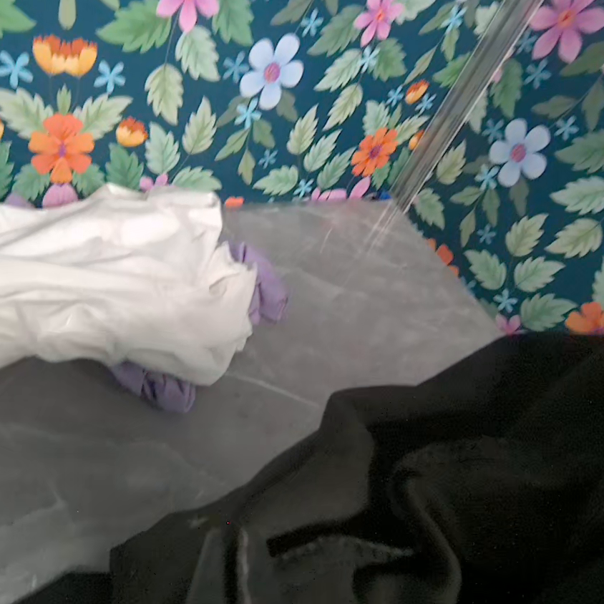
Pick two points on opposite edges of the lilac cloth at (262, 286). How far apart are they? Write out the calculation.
Physical size ≈ 8.9 cm
Edge pixels: (251, 246), (273, 322)
Size in pixels = sqrt((273 - 251)^2 + (322 - 246)^2) = 79 px
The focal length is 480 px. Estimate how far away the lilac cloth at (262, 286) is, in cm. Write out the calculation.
Distance = focal length * physical size / size in pixels = 480 * 8.9 / 79 = 54.1 cm
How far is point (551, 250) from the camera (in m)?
0.69
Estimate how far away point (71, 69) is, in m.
0.50
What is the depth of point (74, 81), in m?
0.51
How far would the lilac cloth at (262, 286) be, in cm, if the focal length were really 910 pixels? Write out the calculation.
Distance = focal length * physical size / size in pixels = 910 * 8.9 / 79 = 102.5 cm
